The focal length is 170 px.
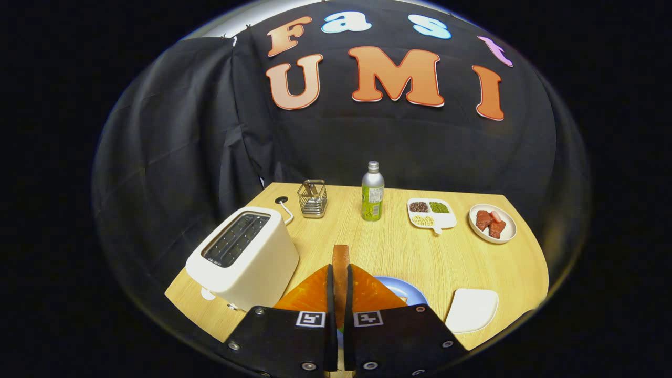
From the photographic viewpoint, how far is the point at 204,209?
2.037 feet

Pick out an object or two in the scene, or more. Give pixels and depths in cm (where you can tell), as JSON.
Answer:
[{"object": "wire utensil holder", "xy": [312, 198]}, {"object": "silver-and-green bottle", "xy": [373, 191], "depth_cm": 44.9}, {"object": "wooden table", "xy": [399, 247], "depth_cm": 40.2}, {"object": "blue plate", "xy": [408, 292], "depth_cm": 25.7}, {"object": "white toaster", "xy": [247, 253], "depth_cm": 20.9}, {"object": "bare white tray", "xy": [472, 310]}]

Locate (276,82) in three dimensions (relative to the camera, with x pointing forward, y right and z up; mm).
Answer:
(597, -299, 613)

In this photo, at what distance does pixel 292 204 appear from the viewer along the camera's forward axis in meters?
0.610

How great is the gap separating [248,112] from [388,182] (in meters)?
0.839

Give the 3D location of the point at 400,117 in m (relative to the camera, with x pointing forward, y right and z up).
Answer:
(0.564, 0.231, 0.345)

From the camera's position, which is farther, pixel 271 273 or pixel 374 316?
pixel 271 273

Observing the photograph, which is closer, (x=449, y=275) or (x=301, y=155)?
(x=449, y=275)

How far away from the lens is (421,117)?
53.5 cm

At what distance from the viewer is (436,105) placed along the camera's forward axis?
0.481 meters

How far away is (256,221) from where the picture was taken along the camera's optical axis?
28.3 centimetres

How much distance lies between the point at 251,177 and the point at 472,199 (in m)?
1.112

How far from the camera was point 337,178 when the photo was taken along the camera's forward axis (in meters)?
0.821

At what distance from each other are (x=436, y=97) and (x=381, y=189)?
466 mm

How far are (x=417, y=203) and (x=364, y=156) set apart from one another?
324 mm

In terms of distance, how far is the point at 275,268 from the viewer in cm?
26.2

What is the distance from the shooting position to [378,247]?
409 millimetres

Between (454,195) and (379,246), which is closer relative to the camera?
(379,246)
